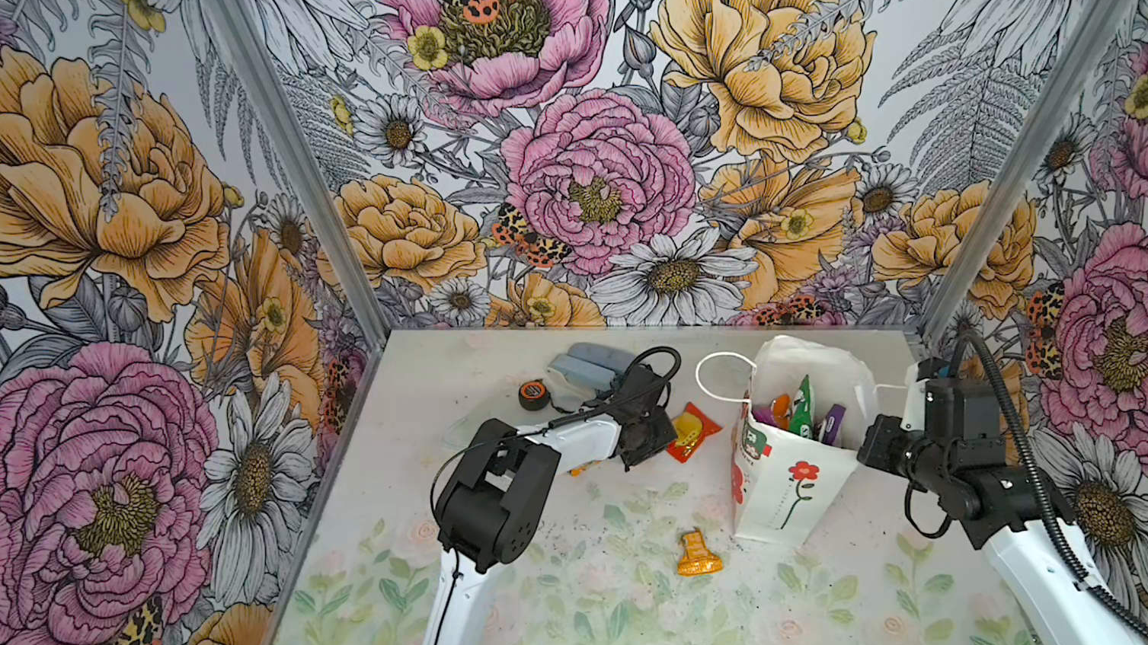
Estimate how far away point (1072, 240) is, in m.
0.887
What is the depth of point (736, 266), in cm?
115.0
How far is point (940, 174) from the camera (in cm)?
101.0
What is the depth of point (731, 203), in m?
1.043
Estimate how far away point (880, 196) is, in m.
1.039
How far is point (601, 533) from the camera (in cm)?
94.0
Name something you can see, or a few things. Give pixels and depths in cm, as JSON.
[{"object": "small orange snack packet", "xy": [695, 559], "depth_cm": 90.0}]
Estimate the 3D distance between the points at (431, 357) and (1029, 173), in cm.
114.7
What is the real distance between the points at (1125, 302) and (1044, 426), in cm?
23.9
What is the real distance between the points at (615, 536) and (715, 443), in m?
0.250
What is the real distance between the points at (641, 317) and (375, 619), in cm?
74.7
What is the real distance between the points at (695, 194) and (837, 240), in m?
0.299
